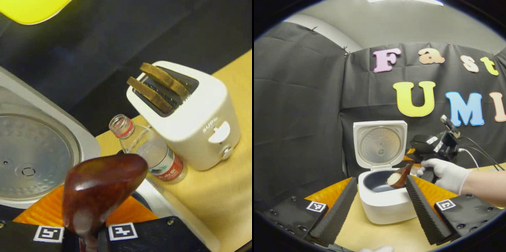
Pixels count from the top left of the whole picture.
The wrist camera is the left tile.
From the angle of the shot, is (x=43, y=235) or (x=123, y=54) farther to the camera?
(x=123, y=54)

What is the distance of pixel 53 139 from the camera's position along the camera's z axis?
196 millimetres

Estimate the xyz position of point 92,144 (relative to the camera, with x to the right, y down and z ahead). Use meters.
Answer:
(-0.046, 0.030, 0.232)

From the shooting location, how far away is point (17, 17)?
1.020 ft

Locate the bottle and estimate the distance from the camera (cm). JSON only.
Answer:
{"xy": [149, 149], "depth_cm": 23.2}

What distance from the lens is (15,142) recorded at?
170 millimetres

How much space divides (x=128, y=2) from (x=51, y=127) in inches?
16.91

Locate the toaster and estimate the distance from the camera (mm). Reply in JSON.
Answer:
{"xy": [189, 111], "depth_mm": 211}

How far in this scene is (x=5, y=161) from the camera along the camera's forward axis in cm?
17.4

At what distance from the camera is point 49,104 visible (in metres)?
0.169

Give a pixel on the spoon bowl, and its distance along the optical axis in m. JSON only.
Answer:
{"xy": [102, 188], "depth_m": 0.062}

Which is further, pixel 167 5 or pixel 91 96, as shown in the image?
pixel 91 96

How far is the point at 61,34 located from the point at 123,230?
518 millimetres

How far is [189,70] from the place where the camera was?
0.860ft

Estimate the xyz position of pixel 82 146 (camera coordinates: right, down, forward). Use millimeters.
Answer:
(-60, 33, 224)

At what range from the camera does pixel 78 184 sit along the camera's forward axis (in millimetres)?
61

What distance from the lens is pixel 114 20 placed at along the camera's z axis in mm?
376

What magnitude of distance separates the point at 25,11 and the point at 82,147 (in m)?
0.472

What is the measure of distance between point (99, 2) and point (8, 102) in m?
0.408

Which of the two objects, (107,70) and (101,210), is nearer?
(101,210)
